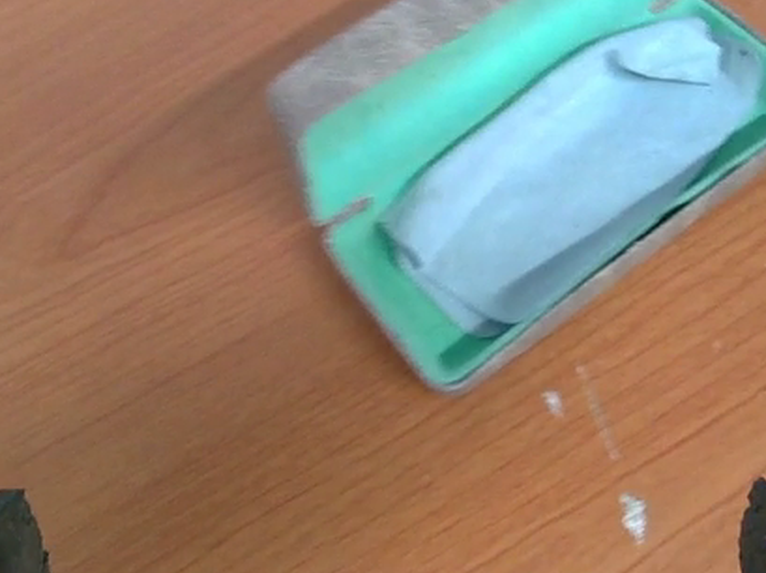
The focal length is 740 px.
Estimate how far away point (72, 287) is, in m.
0.25
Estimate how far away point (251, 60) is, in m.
0.28
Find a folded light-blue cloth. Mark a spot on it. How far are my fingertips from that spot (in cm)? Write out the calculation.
Where the fingertips would meet: pixel (386, 534), depth ≈ 9.5 cm
Folded light-blue cloth: pixel (570, 171), depth ≈ 24.9 cm
Forward = object depth − fingertip depth = 24.9 − 9.5 = 15.4 cm
Right of the fingertips ≈ 6.5 cm
Down from the fingertips ≈ -6.7 cm
Distance = √(forward² + right² + down²) = √(15.4² + 6.5² + (-6.7)²) = 18.0 cm
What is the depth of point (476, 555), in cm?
20.6
